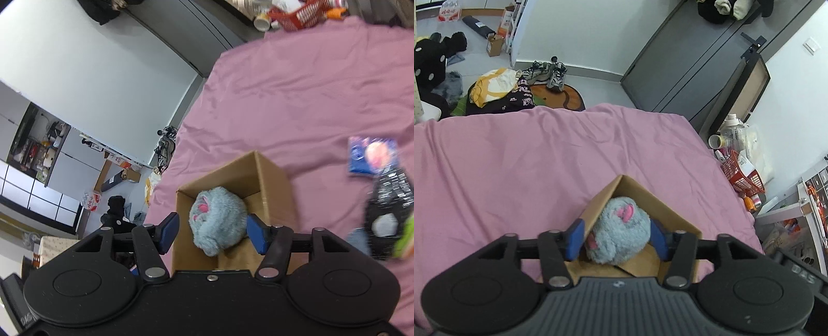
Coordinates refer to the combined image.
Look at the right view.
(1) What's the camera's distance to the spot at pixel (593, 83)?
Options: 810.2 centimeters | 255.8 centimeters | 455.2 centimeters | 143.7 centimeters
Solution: 143.7 centimeters
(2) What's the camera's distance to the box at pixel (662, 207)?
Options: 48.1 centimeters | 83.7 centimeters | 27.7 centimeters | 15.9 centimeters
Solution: 27.7 centimeters
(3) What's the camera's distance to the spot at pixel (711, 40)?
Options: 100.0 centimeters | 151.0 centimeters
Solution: 100.0 centimeters
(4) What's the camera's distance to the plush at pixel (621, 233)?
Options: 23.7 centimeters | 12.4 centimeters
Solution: 23.7 centimeters
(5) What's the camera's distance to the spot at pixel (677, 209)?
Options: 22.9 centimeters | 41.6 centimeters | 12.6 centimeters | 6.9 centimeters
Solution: 41.6 centimeters
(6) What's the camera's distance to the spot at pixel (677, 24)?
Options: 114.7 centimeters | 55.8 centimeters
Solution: 114.7 centimeters
